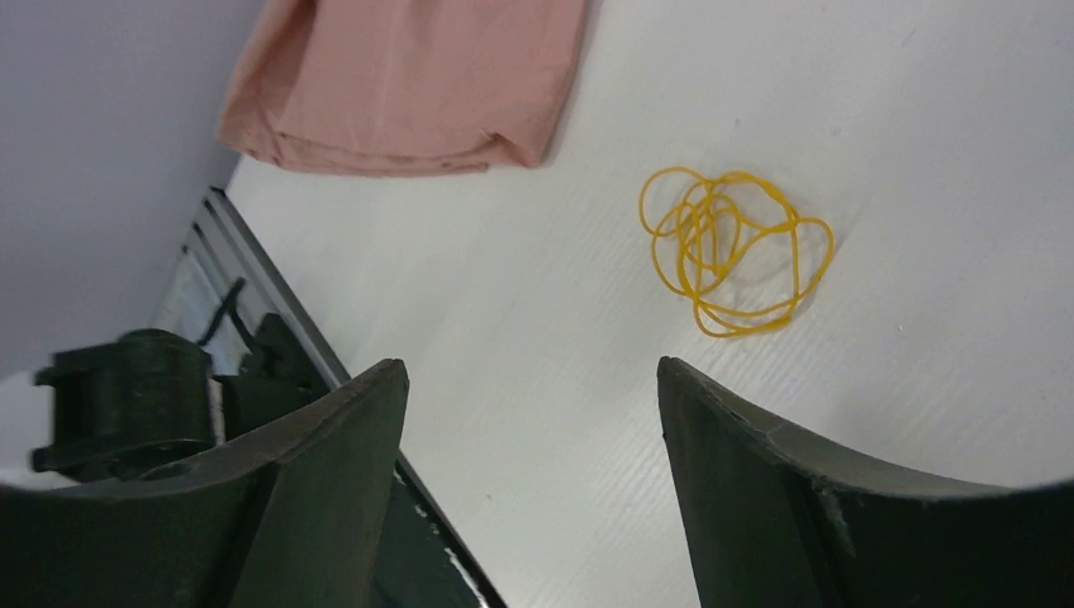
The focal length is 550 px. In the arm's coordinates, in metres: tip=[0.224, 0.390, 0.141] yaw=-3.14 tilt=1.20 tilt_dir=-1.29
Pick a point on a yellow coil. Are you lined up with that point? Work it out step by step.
Yellow coil: at (688, 224)
Going straight down, the gripper lands at: (693, 392)
Error right in the image ≈ 0.004 m
Error up in the image ≈ 0.080 m
Image right, in the arm's axes = (cos(yaw), sin(yaw)) = (cos(-3.14), sin(-3.14)) = (-1.000, -0.002)
Image up, in the arm's axes = (-sin(yaw), cos(yaw)) = (0.002, -1.000)
Move = error right × image right + error up × image up = 0.004 × (-1.000, -0.002) + 0.080 × (0.002, -1.000) = (-0.004, -0.080) m
Goal = tip + move = (0.224, 0.390) + (-0.004, -0.080) = (0.220, 0.310) m
Length of the move = √((-0.004)² + (-0.080)²) = 0.080 m
Lined up (within 0.02 m)? 0.080 ≥ 0.02, so no
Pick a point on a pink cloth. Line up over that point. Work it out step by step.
Pink cloth: at (385, 88)
Going straight down, the gripper lands at: (693, 392)
Error right in the image ≈ -0.208 m
Error up in the image ≈ 0.228 m
Image right, in the arm's axes = (cos(yaw), sin(yaw)) = (cos(-3.14), sin(-3.14)) = (-1.000, -0.002)
Image up, in the arm's axes = (-sin(yaw), cos(yaw)) = (0.002, -1.000)
Move = error right × image right + error up × image up = -0.208 × (-1.000, -0.002) + 0.228 × (0.002, -1.000) = (0.208, -0.228) m
Goal = tip + move = (0.224, 0.390) + (0.208, -0.228) = (0.432, 0.162) m
Length of the move = √(0.208² + (-0.228)²) = 0.309 m
Lined up to begin with (within 0.02 m)? 0.309 ≥ 0.02, so no
